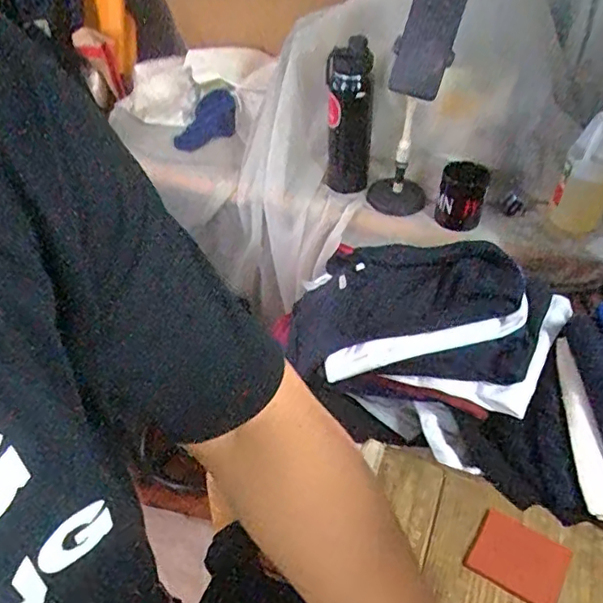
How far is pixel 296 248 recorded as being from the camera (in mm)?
1138

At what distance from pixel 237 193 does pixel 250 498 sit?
0.91 m

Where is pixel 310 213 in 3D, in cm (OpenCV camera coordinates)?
(1.9, -17.6, 112.6)

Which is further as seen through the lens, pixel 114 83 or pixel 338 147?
pixel 114 83

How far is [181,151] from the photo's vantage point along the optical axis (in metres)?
1.31

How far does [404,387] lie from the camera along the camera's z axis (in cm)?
75.5

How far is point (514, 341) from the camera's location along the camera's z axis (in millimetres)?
650

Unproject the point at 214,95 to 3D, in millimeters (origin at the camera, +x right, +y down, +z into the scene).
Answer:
(-200, -474, 1290)

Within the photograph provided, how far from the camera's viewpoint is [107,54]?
5.194ft

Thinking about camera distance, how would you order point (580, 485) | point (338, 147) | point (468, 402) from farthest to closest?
point (338, 147) > point (468, 402) > point (580, 485)

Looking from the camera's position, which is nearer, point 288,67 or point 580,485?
point 580,485

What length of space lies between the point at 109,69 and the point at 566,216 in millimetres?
1267

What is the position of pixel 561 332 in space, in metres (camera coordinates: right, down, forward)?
(0.307, 0.037, 0.664)

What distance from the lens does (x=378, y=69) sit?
990mm

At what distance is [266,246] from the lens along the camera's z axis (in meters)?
1.17

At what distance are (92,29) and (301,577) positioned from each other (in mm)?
1671

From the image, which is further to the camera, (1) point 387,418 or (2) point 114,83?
(2) point 114,83

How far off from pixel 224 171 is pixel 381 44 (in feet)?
1.36

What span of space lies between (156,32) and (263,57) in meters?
0.27

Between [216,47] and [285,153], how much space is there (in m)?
0.42

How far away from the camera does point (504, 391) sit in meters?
0.67

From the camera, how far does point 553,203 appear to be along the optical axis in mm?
1043

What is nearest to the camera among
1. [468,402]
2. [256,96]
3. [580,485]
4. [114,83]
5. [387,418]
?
[580,485]
